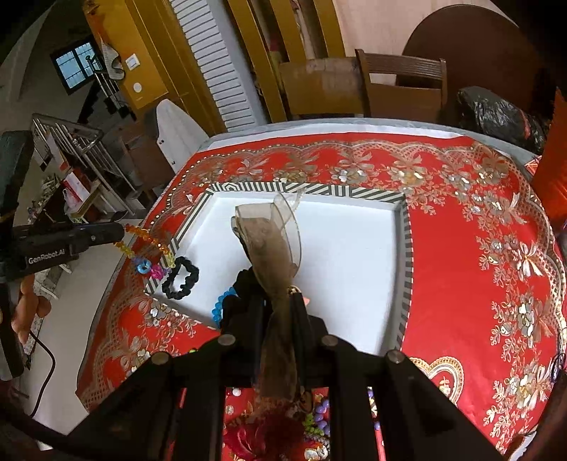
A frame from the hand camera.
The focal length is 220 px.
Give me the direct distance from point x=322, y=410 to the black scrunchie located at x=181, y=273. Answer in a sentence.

The straight-line distance between point x=322, y=410 and the black scrunchie located at x=181, y=273 is 0.275 m.

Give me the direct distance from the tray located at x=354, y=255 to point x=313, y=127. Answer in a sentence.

The straight-line distance between the tray located at x=354, y=255 and point x=313, y=127 is 0.387 m.

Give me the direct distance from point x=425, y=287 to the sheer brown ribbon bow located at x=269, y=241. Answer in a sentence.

The straight-line distance between point x=425, y=287 and the sheer brown ribbon bow located at x=269, y=241 is 0.211 m.

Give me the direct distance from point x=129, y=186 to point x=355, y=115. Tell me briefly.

The straight-line distance between point x=129, y=186 and point x=355, y=115 is 2.316 m.

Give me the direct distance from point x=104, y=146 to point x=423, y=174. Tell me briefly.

The straight-line distance between point x=104, y=146 and point x=423, y=174 is 2.443 m.

